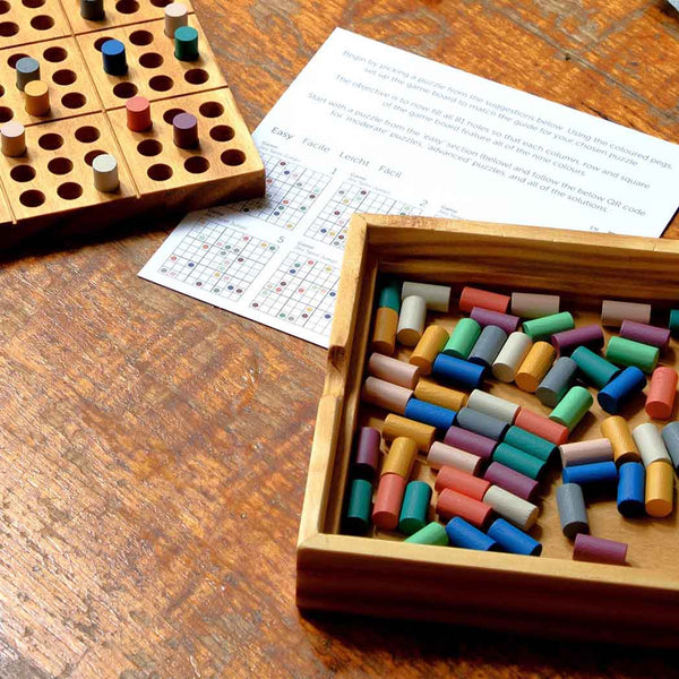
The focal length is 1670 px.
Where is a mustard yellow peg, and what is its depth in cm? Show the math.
Position in the image: (429, 347)
Edges: (420, 372), (440, 326)
Size in pixels = sqrt((440 - 420)**2 + (372 - 326)**2) = 50 px
Physical size ~ 2.1 cm
Distance from the camera = focal length * physical size / size in pixels = 1670 * 2.1 / 50 = 70.1 cm
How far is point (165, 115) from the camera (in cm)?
78.3
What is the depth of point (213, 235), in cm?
75.7
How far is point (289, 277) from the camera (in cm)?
74.3
